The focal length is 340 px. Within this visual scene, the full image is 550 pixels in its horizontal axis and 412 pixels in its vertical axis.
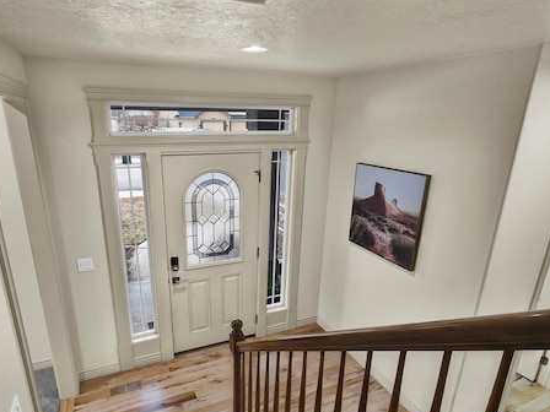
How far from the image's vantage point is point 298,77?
3.03m

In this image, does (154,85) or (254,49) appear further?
(154,85)

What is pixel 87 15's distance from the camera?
4.33 ft

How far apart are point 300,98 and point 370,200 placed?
41.8 inches

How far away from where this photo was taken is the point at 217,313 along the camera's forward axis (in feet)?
10.8

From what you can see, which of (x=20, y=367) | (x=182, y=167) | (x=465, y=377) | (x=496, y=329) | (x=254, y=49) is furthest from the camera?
(x=182, y=167)

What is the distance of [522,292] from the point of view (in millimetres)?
2296

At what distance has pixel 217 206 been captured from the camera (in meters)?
3.03

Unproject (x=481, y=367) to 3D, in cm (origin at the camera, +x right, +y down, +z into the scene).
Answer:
(138, 110, 240)

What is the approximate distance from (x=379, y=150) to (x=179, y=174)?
63.8 inches

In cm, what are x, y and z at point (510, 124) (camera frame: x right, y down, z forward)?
(125, -43, 199)

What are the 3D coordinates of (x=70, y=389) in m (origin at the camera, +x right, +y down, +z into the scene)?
(-1.66, 1.49, 2.61)

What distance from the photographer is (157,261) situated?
9.40ft

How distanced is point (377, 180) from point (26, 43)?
2.47m

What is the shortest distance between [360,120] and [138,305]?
8.22 ft

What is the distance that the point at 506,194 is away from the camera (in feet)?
6.61

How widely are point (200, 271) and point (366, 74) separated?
219 centimetres

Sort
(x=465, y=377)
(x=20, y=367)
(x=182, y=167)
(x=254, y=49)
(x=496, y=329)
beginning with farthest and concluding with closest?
(x=182, y=167)
(x=465, y=377)
(x=254, y=49)
(x=20, y=367)
(x=496, y=329)

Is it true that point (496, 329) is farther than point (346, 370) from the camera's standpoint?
No

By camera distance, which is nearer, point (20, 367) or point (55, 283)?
point (20, 367)

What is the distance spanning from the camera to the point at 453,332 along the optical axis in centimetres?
69

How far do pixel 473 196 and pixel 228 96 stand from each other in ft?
6.09

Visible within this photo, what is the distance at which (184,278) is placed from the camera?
303 centimetres
